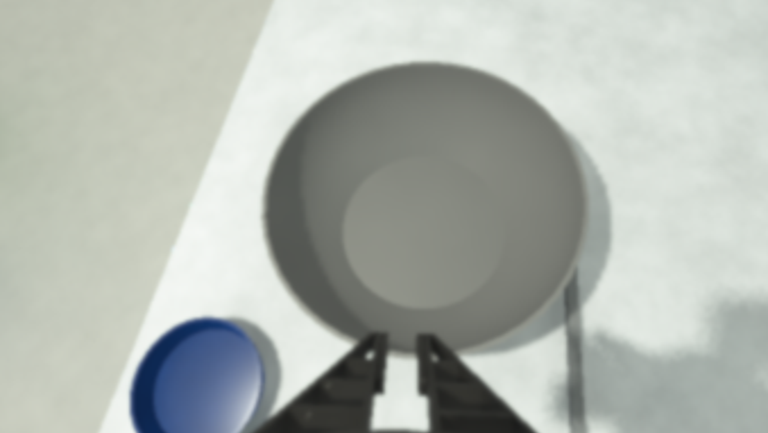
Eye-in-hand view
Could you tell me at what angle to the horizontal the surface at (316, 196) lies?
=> 54 degrees
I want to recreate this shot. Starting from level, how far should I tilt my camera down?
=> 67 degrees
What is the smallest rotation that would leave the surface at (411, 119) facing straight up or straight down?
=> 55 degrees
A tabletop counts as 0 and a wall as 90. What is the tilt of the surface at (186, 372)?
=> 0 degrees
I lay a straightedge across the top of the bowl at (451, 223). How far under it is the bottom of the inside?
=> 8.6 centimeters
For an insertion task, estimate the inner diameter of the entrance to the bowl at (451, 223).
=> 24.6 centimeters
